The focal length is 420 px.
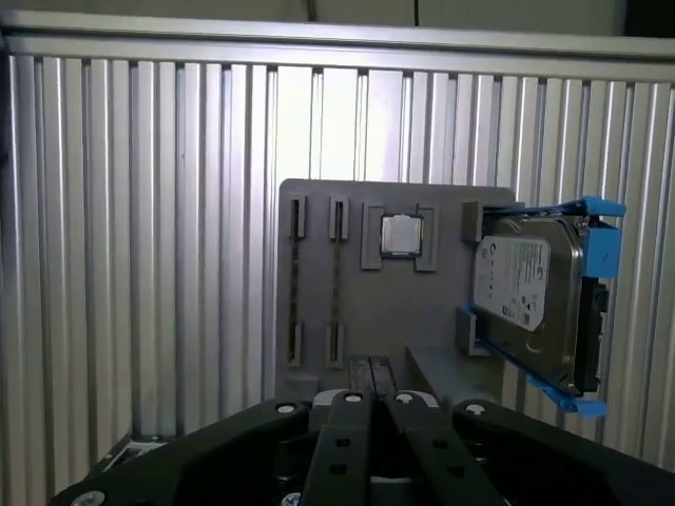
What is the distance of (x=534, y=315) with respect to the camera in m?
0.260

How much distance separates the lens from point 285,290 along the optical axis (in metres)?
0.362

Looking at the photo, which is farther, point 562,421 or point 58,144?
point 562,421

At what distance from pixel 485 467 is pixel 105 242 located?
36.2 centimetres

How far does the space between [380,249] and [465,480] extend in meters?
0.283

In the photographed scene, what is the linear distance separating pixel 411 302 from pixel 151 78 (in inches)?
11.65

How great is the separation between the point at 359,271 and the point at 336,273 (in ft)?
0.063

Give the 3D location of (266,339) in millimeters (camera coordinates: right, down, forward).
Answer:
(-65, 74, 378)

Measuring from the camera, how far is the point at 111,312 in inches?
14.66

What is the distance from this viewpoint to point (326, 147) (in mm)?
362

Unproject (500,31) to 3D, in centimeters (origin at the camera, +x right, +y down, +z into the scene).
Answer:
(14.0, -19.7, 35.7)

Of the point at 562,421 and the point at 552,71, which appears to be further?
the point at 562,421

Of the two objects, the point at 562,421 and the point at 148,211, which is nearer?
the point at 148,211

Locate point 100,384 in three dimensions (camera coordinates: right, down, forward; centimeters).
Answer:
(-21.6, 11.5, 37.6)

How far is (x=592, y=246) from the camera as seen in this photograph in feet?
0.703

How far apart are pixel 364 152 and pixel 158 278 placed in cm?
21.3

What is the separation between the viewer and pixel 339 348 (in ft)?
1.156

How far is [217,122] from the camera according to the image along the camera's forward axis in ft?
1.174

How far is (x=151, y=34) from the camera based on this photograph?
0.347m

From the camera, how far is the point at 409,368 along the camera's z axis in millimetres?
370

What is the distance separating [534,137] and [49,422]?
0.511m
